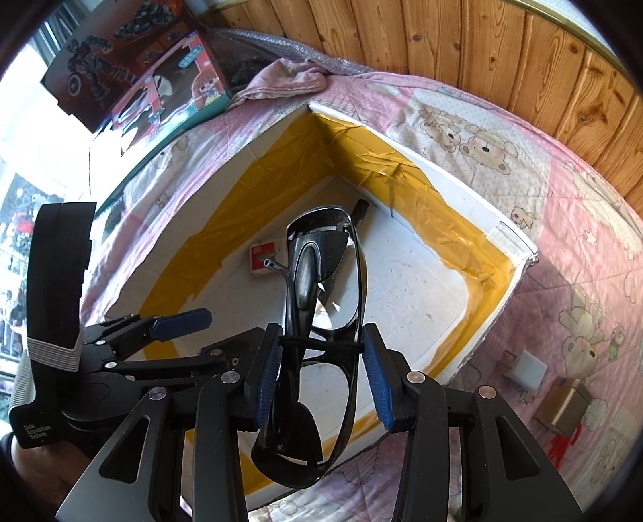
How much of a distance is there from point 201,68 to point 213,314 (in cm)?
48.0

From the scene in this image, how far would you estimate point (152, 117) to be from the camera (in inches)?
14.95

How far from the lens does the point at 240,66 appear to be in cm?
41.9

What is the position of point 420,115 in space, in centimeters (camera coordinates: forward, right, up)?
(30.1, 15.5, 22.9)

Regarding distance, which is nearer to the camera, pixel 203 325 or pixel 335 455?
pixel 335 455

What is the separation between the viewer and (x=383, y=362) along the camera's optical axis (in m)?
0.085

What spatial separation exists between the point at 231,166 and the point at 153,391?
189mm

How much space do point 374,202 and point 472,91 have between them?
28.4cm

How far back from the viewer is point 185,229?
8.21 inches

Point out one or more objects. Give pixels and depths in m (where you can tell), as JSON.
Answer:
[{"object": "open white box", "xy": [519, 249], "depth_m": 0.116}, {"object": "pink quilt", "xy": [563, 201]}]

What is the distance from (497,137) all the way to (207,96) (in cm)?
49.6

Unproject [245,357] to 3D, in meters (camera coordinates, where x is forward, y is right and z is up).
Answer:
(0.090, -0.028, -0.036)

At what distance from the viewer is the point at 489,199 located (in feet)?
0.783

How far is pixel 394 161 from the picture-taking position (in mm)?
171

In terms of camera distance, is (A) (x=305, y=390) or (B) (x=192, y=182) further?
(B) (x=192, y=182)

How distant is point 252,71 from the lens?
42.9cm

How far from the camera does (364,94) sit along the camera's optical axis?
1.132 feet

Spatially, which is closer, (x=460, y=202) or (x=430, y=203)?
(x=460, y=202)
